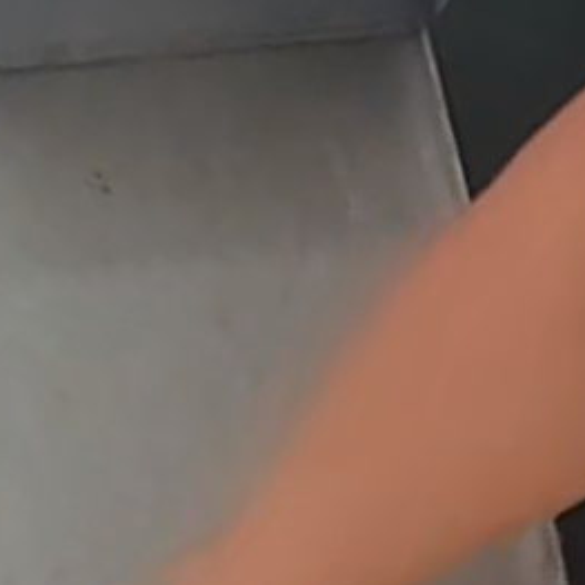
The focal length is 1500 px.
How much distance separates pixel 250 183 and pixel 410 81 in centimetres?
10.5

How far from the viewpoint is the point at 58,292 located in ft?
2.468

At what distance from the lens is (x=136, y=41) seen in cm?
79.5

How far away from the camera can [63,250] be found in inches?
30.11

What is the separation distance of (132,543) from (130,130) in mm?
227

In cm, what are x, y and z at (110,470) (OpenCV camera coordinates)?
(-8.4, 8.2, 70.0)

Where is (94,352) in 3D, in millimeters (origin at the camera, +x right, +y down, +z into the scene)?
(-96, 29, 734)

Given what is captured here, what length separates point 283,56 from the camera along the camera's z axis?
0.803 meters

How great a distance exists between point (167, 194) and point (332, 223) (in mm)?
87

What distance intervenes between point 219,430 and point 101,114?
0.193 m

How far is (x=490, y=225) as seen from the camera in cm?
46.5

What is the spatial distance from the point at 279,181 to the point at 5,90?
0.520ft

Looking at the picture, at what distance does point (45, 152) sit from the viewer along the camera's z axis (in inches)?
31.21

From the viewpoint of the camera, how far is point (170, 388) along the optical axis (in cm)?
72.7

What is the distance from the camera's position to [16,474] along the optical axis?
2.303ft

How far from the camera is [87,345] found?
0.737 metres

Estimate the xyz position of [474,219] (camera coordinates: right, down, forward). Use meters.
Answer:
(0.057, -0.023, 0.467)
